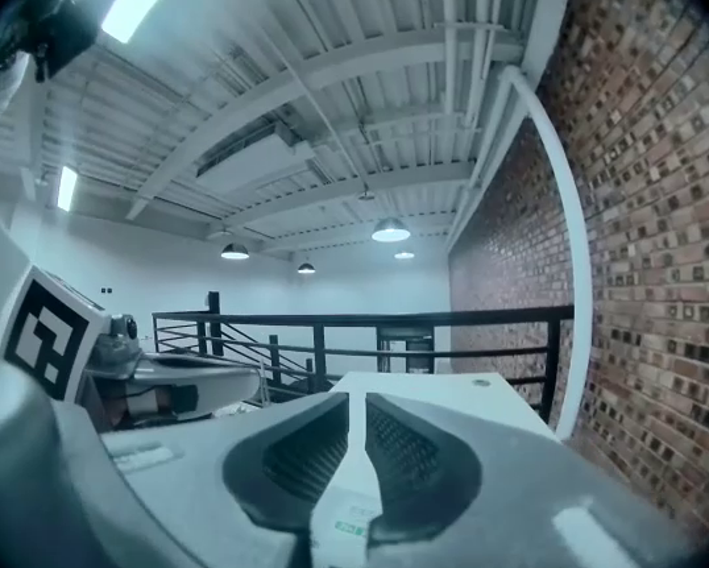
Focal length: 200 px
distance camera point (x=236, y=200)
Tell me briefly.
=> The camera is separated from point (x=236, y=200) by 3359 millimeters.
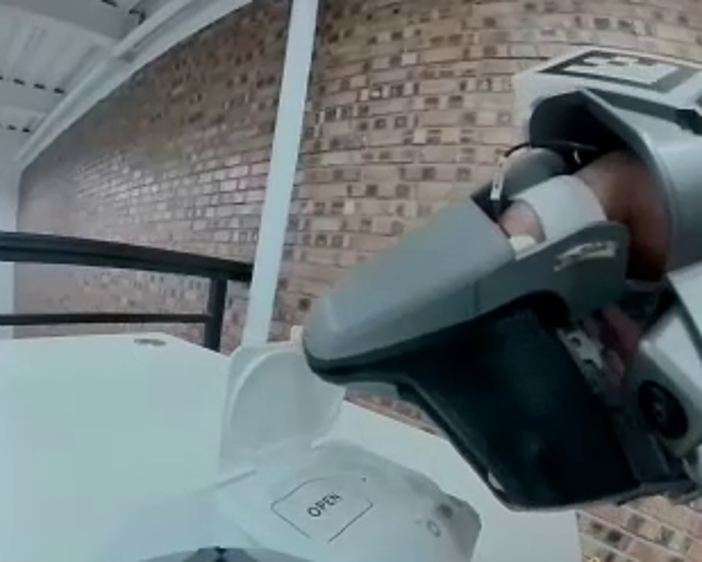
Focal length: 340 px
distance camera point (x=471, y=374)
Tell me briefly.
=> The camera is separated from point (x=471, y=374) by 113 millimeters.
